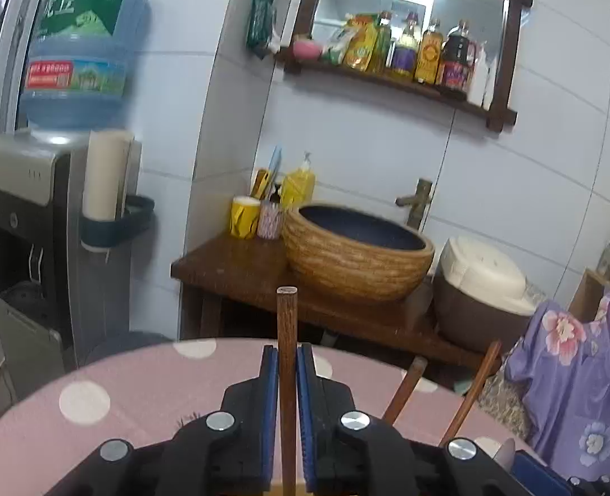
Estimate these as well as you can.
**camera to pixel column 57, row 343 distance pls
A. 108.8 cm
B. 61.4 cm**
B

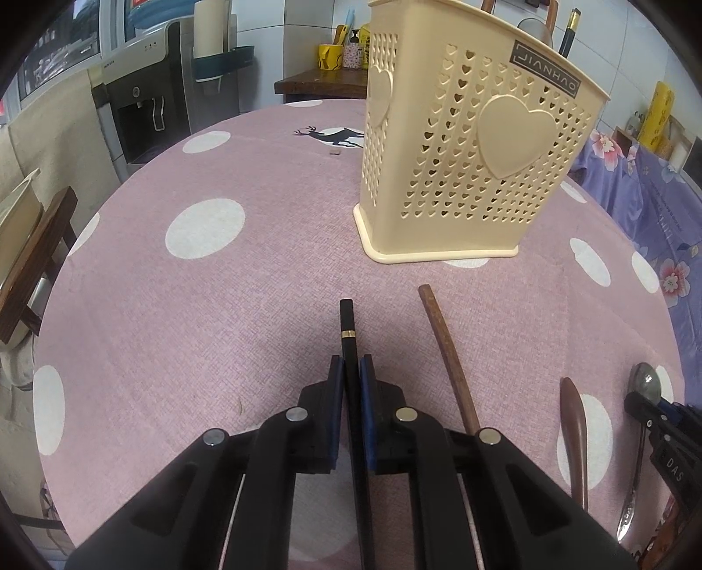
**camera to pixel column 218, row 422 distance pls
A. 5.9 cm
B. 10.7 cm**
B

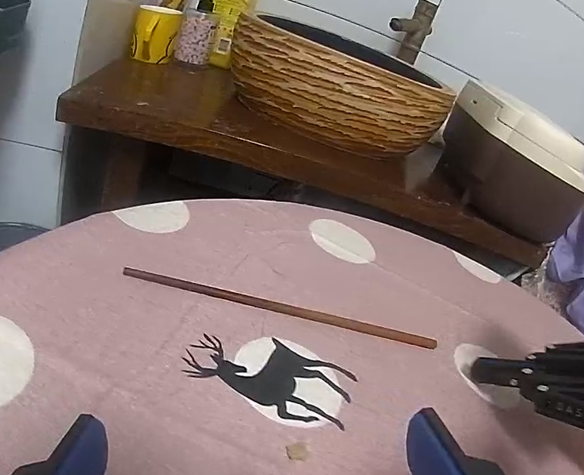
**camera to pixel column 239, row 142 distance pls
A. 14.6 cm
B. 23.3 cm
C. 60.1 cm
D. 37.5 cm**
C

